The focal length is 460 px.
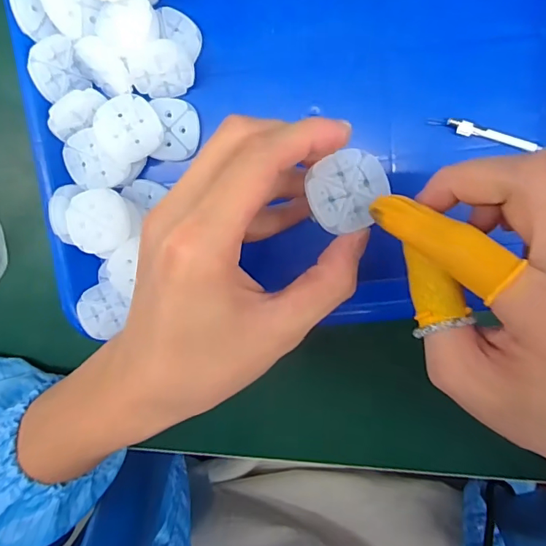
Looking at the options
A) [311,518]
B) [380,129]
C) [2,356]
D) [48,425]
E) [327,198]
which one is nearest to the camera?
[327,198]

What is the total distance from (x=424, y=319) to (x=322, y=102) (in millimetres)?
150

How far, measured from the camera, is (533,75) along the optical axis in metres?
0.269

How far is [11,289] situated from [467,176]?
0.297 m

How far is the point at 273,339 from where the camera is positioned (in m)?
0.203

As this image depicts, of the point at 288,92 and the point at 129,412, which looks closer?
the point at 129,412

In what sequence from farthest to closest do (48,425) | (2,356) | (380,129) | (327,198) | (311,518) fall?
1. (311,518)
2. (2,356)
3. (380,129)
4. (48,425)
5. (327,198)

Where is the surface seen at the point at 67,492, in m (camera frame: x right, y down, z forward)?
(-0.122, 0.130, 0.274)

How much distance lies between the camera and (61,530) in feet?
0.900

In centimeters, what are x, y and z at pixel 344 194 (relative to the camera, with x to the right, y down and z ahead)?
(3.2, -3.5, 20.4)

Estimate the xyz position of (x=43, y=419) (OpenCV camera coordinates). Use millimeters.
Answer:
(-128, 82, 257)

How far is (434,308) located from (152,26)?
20.8cm

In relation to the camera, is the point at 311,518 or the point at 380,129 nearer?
the point at 380,129

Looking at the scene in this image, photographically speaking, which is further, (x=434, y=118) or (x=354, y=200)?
(x=434, y=118)

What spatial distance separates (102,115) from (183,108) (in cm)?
4.6

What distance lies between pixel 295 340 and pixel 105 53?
18.8cm

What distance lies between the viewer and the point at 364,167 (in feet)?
0.671

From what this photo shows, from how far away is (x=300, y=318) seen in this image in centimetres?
20.2

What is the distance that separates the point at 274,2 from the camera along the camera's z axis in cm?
27.0

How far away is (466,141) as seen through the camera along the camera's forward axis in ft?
0.895

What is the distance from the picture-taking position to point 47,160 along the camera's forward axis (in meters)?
0.271

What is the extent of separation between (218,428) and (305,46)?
297mm

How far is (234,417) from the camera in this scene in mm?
397
